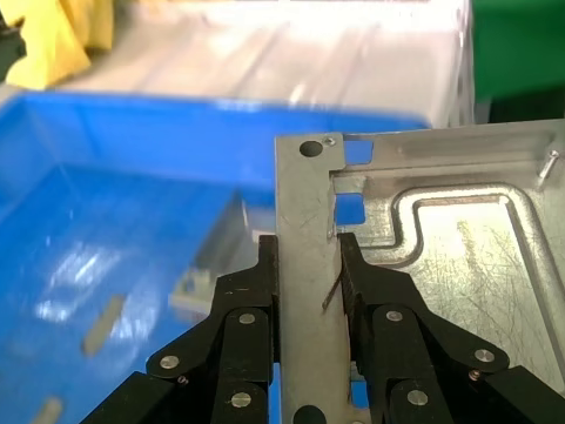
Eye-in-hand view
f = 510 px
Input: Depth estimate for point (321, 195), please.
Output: roughly 6.9 inches
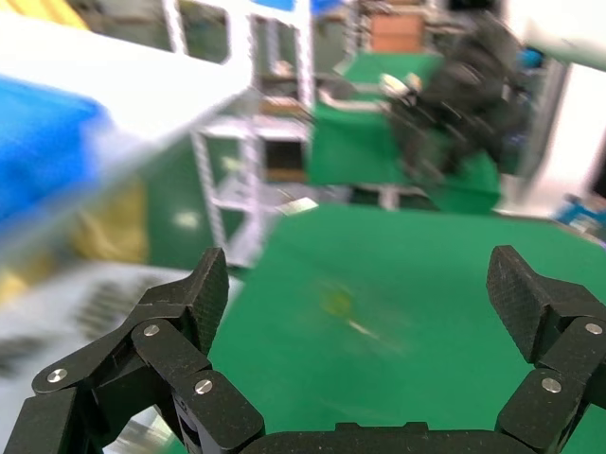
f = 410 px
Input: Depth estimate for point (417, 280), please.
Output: roughly 25.6 inches
